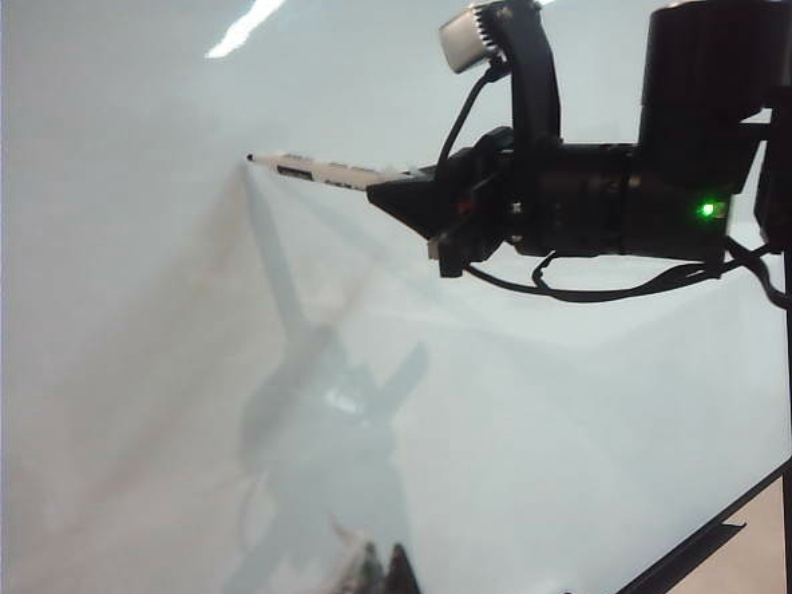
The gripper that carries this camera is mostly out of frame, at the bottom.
the whiteboard at (x=245, y=367) sideways correction: 13.3 cm to the left
gripper approach distance the whiteboard at (x=245, y=367): 30.1 cm
